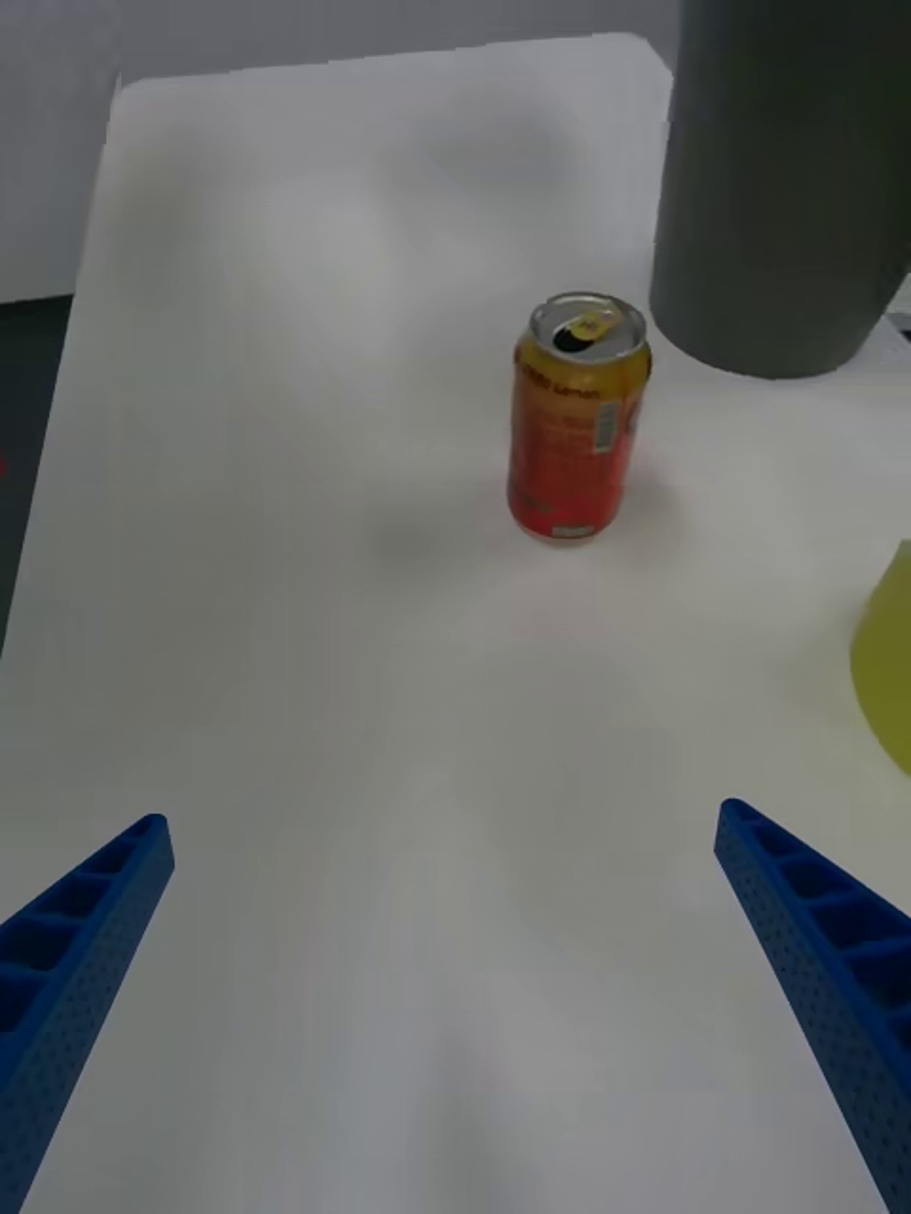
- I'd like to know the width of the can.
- It measures about 0.060 m.
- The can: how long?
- It's 0.125 m long.
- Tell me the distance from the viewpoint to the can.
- 0.335 m from the camera.
